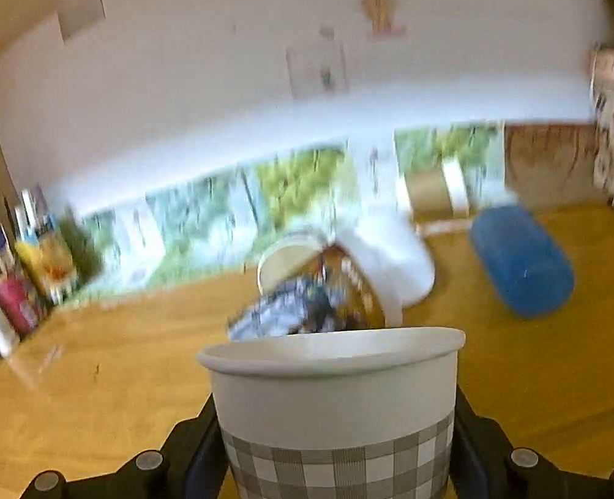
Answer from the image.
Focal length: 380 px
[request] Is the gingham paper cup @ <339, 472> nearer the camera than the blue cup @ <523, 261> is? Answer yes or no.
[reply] yes
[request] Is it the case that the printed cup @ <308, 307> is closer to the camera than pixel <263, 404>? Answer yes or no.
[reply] no
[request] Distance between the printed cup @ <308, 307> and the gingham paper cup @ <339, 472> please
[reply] approx. 18.6 cm
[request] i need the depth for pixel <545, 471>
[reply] approx. 5.3 cm
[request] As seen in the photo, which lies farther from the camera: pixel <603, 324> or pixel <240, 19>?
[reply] pixel <240, 19>
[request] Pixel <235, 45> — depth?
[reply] approx. 42.7 cm
